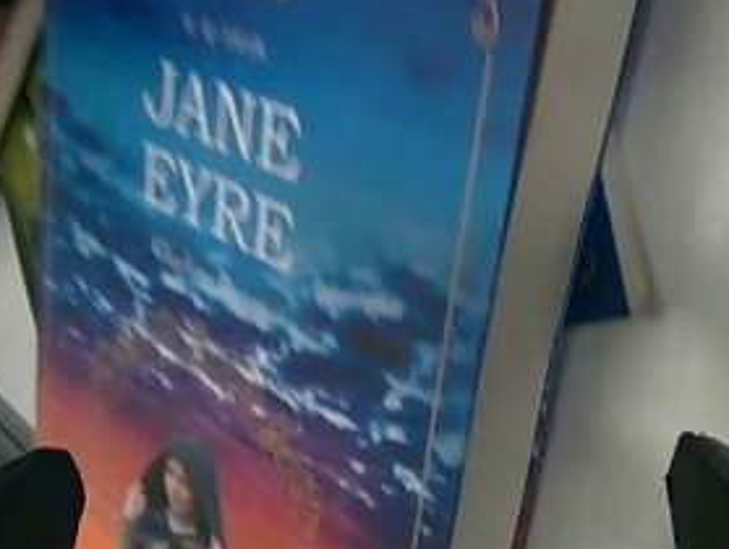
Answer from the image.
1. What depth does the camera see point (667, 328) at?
19.1 centimetres
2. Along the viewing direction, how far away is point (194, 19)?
21.7 centimetres
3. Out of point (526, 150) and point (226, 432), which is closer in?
Point (526, 150)
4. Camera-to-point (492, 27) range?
16.2 centimetres
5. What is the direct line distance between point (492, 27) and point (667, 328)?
6.7 centimetres
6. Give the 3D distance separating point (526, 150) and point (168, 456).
13.5 centimetres
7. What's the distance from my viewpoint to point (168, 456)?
25.8 centimetres
